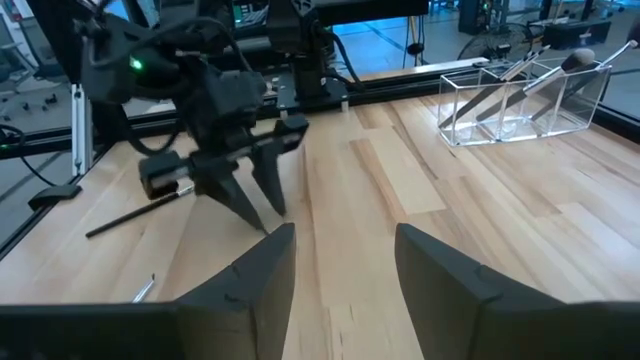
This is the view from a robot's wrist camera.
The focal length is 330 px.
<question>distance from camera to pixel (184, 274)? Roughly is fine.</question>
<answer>30 cm</answer>
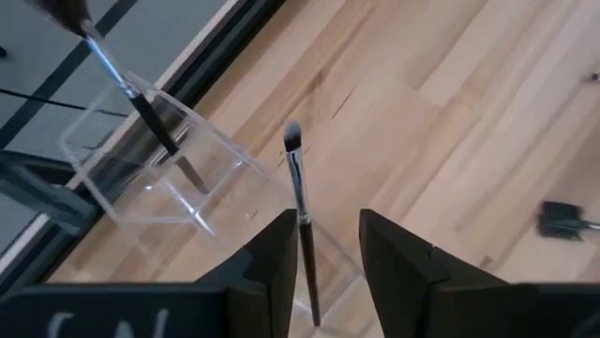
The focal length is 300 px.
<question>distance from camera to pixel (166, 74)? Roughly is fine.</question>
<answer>23 cm</answer>
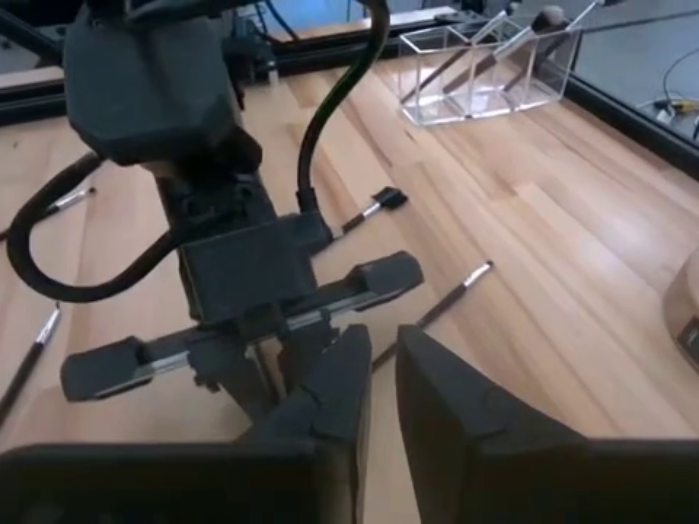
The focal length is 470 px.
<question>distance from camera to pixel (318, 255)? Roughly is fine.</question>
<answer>37 cm</answer>
